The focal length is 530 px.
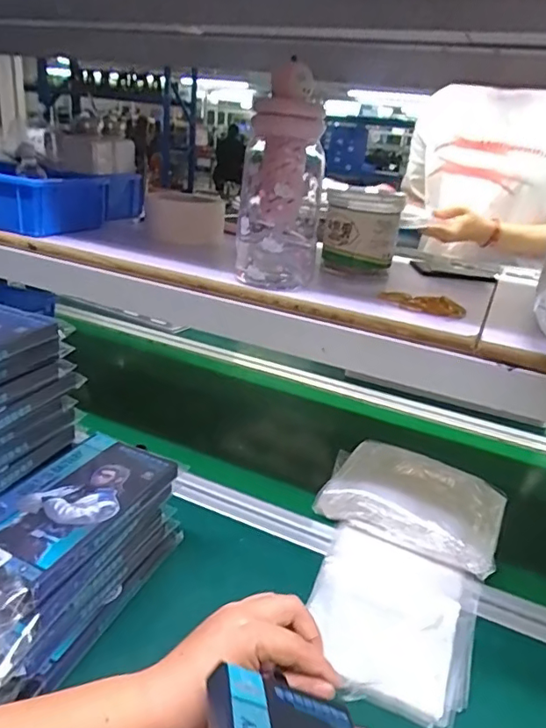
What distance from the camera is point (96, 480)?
1.493 feet

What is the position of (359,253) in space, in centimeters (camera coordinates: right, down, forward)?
(9.2, -11.8, 56.8)

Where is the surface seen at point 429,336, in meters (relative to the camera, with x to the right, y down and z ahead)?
(0.131, -0.023, 0.448)

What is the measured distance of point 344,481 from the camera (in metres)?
0.557

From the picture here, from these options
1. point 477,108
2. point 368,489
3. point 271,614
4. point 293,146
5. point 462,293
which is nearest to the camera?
point 271,614

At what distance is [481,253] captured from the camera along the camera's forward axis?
1.027 meters

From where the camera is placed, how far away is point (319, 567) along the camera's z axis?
1.647ft

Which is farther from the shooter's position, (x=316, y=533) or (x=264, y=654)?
(x=316, y=533)

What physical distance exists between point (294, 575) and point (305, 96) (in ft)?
1.406

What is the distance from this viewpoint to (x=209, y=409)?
83.2 centimetres

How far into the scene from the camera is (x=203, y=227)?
0.698 m

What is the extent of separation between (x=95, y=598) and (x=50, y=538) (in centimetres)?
6.1

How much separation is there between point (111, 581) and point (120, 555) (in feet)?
0.067

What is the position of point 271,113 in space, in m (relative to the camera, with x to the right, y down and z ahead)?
(-0.001, -0.217, 0.462)

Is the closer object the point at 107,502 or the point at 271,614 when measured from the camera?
the point at 271,614

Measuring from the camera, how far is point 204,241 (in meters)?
0.712

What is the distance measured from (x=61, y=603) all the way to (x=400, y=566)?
29.9 cm

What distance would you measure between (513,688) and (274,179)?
45.7 cm

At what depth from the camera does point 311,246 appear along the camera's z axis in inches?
20.27

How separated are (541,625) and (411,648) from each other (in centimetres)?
13.3

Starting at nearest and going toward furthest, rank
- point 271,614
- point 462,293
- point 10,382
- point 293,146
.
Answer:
1. point 271,614
2. point 10,382
3. point 293,146
4. point 462,293

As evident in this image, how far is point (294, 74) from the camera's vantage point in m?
0.448

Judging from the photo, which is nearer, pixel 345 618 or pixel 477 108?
pixel 345 618
